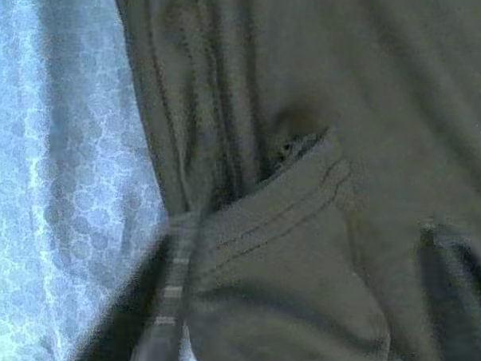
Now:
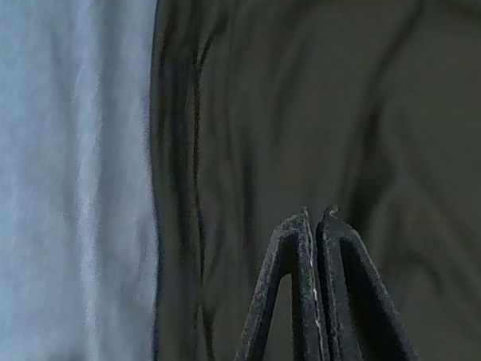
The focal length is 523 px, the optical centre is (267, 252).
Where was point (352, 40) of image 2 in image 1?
out of view
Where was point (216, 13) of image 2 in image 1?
out of view
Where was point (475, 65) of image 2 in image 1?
out of view
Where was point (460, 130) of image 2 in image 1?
out of view
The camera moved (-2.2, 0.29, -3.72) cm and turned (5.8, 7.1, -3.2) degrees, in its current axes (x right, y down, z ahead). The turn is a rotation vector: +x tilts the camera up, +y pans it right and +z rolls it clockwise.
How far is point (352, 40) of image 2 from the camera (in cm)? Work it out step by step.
Same point in image 1: out of view, so can't triangulate
Estimated depth ≈ 23.4 cm
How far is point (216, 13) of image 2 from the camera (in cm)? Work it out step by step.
Same point in image 1: out of view, so can't triangulate
Estimated depth ≈ 21.7 cm
